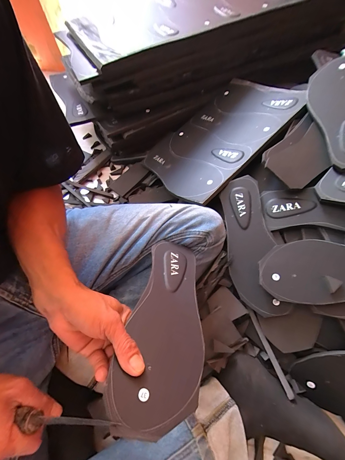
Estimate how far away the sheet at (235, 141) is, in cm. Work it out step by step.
Endpoints: (178, 198), (293, 90)
True span ≈ 38.4 cm
Apparent span = √((293 - 178)² + (198 - 90)²) = 158 px
Focal length ≈ 220 px
Depth = focal length × true span / apparent span = 220 × 38.4 / 158 = 53.5 cm
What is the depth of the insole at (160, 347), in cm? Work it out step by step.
Endpoints: (180, 246), (142, 438)
True span ≈ 25.9 cm
Apparent span = √((180 - 142)² + (438 - 246)²) = 196 px
Depth = focal length × true span / apparent span = 220 × 25.9 / 196 = 29.1 cm
